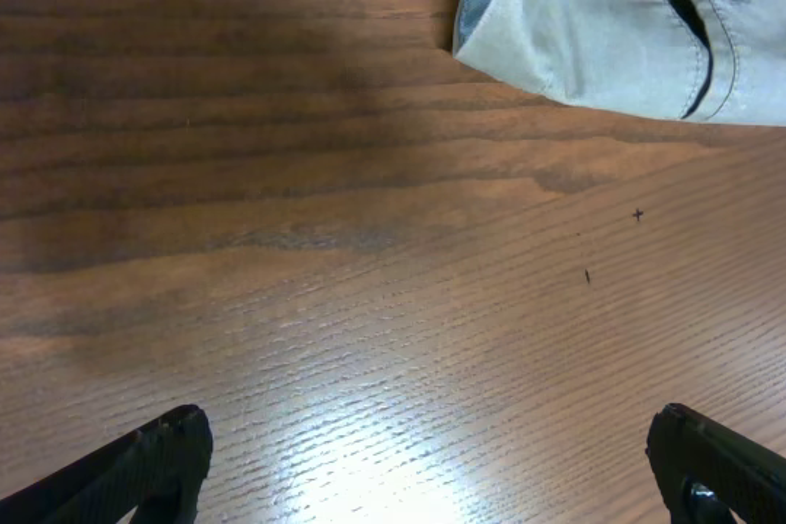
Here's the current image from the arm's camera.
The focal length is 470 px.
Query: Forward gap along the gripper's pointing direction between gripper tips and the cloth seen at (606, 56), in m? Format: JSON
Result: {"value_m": 0.130}
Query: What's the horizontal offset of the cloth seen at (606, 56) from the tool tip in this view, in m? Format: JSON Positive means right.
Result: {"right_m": 0.068}
